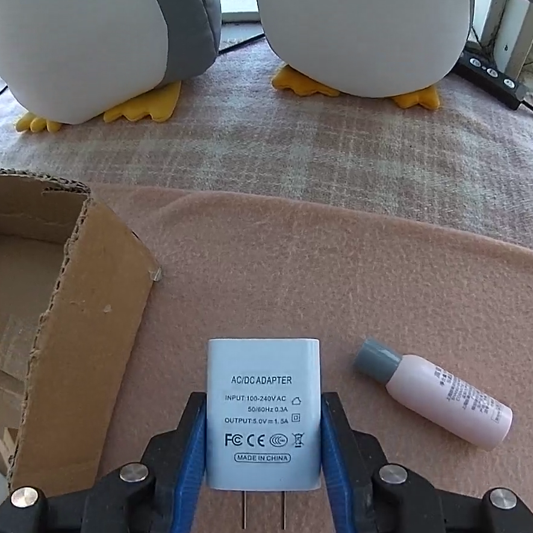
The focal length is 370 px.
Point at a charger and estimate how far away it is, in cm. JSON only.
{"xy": [262, 384], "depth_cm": 10.6}
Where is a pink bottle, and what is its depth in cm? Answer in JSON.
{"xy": [419, 384], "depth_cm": 13.0}
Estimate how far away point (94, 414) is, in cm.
13.7
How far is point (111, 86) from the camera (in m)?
0.19
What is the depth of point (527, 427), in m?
0.13
